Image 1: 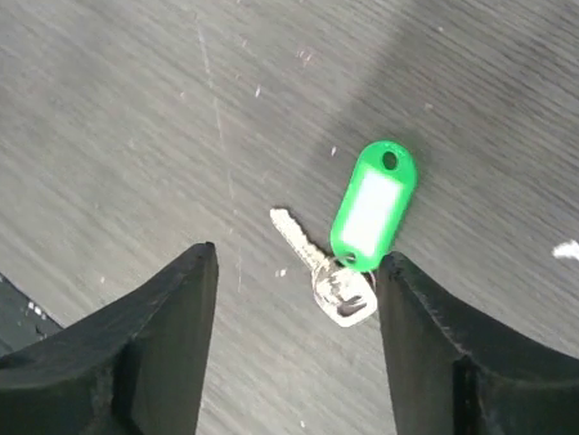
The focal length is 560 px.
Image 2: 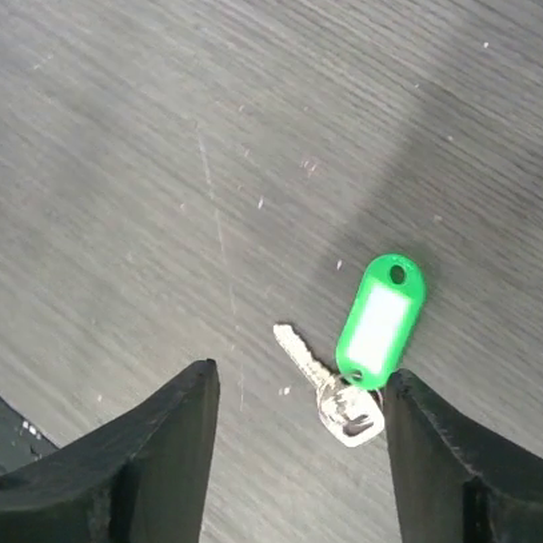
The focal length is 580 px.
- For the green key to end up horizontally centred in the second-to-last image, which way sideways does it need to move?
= left
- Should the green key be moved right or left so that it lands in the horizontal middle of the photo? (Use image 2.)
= left
